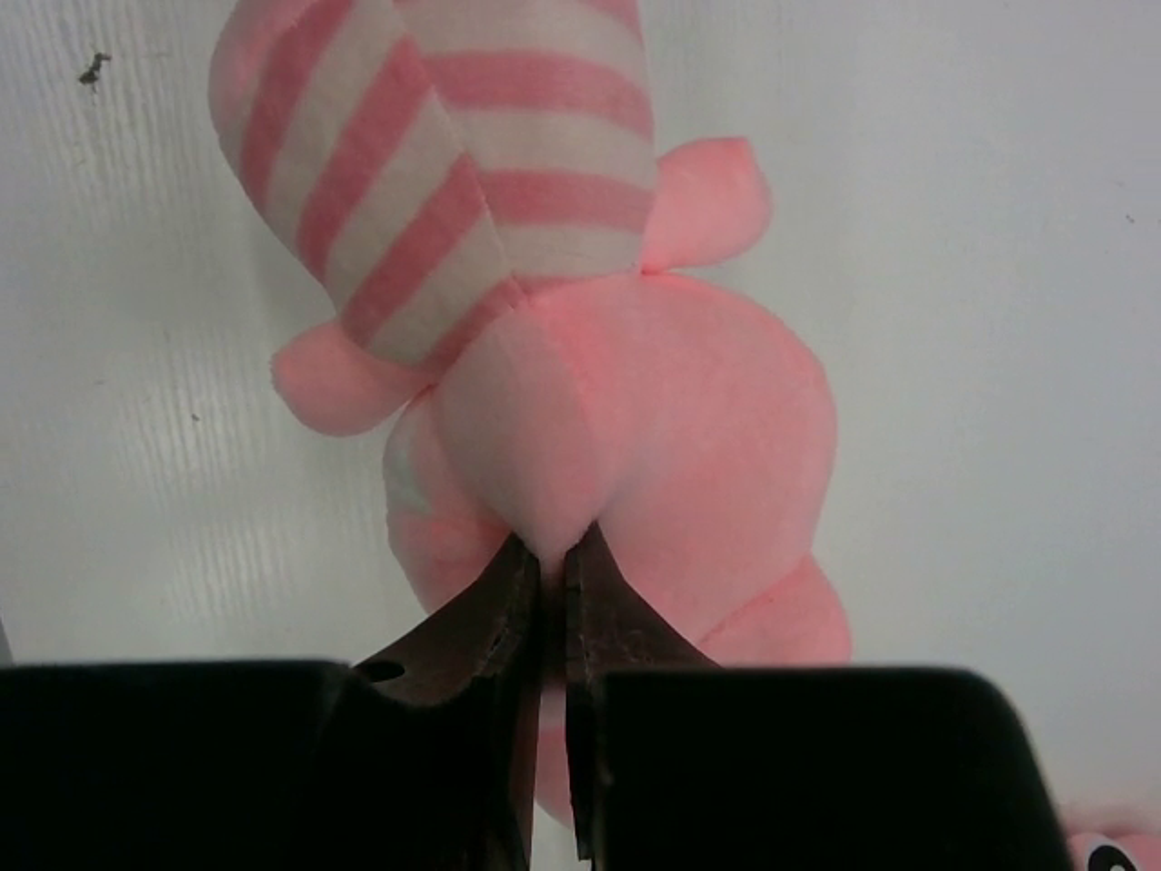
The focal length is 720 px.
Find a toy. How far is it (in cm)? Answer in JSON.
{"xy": [448, 158], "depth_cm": 12.2}
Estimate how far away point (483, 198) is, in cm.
12.4
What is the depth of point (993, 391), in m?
0.344
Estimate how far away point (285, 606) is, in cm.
28.0
